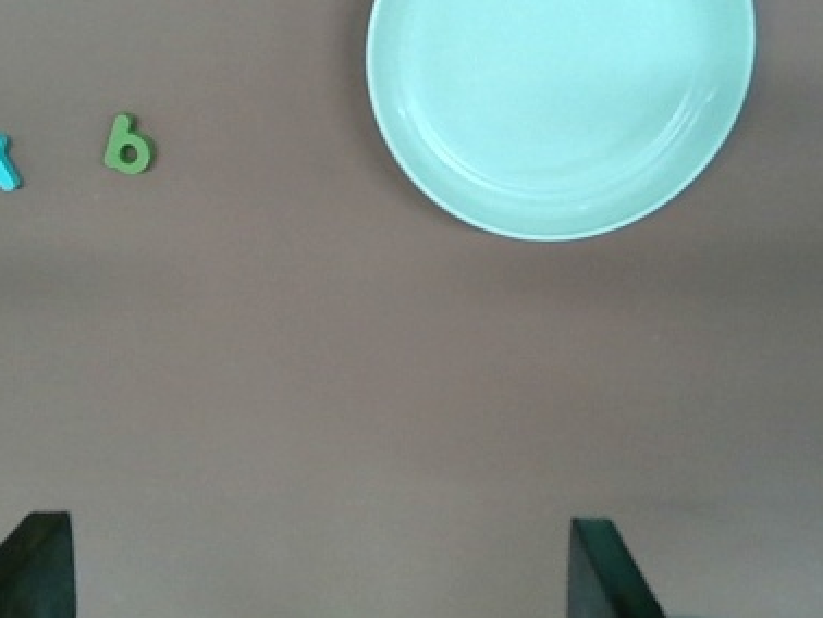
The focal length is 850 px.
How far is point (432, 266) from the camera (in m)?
0.504
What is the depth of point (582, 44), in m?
0.450
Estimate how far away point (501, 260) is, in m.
0.501
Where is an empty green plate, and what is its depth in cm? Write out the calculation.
Position in the image: (560, 46)
Endpoints: (366, 46), (756, 46)
Size in the image = 756 - 366 = 390 px
Real size ~ 20.0 cm
Distance from the camera = focal length * real size / size in the image = 850 * 20.0 / 390 = 43.6 cm
